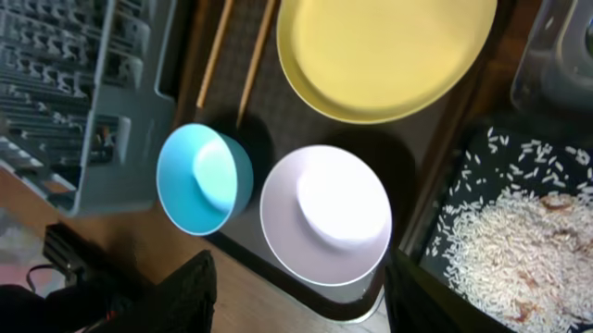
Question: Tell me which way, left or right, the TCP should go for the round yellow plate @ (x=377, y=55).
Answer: Right

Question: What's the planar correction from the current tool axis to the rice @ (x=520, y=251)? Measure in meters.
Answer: Right by 0.169 m, down by 0.080 m

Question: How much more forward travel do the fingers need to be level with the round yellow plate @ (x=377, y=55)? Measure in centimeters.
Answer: Around 22.1 cm

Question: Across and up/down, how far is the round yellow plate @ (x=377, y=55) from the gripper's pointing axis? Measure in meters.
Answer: Right by 0.075 m, up by 0.049 m

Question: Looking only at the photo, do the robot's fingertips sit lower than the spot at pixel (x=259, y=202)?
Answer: Yes

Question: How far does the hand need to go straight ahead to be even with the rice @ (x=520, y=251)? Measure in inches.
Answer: Around 4.1 in

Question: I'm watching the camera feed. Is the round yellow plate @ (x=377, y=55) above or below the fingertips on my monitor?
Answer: Above

